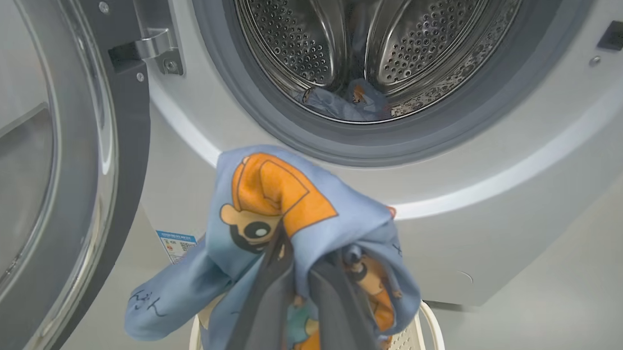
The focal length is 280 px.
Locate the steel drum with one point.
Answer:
(300, 38)

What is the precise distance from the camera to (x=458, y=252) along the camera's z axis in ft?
1.36

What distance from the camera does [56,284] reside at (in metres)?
0.17

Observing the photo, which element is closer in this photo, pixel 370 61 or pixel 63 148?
pixel 63 148

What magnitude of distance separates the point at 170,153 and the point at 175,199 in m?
0.08

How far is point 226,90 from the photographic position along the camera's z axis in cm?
29.7

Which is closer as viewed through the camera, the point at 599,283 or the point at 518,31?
the point at 518,31

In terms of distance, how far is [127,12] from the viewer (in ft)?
0.67

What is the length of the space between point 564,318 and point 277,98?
679 mm

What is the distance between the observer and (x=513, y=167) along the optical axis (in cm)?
32.1

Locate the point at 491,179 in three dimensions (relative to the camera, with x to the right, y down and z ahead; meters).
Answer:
(0.209, 0.005, 0.334)

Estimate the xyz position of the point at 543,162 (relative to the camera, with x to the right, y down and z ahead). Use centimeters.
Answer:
(24.7, -1.4, 30.6)

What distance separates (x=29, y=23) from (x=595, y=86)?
43.9 cm

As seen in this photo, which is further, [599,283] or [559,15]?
[599,283]

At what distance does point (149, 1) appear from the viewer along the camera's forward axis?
0.23 m

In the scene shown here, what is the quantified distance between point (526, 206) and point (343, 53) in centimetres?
43.7

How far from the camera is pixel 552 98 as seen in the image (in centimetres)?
27.6

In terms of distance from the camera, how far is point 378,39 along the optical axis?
1.895 ft
